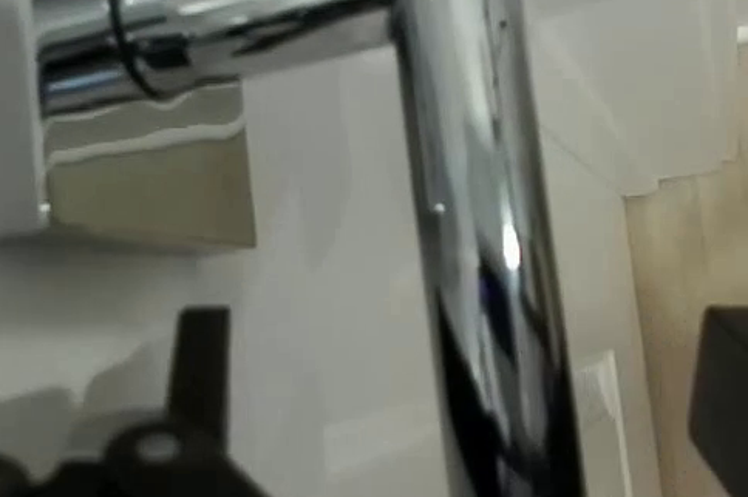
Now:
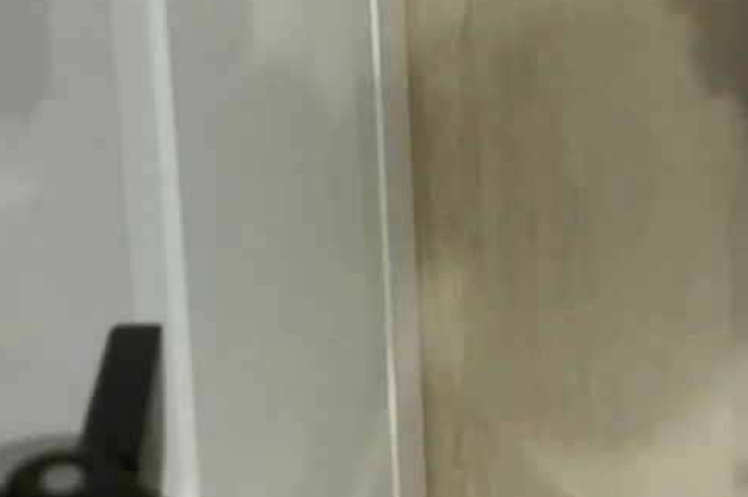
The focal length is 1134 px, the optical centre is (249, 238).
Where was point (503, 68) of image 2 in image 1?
out of view
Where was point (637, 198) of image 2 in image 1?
out of view
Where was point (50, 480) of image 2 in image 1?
on the gripper
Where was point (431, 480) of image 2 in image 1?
out of view
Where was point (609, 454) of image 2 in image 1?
out of view
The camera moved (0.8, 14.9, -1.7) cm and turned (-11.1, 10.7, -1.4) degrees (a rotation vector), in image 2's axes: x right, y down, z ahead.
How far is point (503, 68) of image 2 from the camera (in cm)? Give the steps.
Same point in image 1: out of view, so can't triangulate
Depth by eye: about 106.3 cm
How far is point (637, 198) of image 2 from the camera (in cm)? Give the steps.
Same point in image 1: out of view, so can't triangulate
Depth by eye: about 105.0 cm
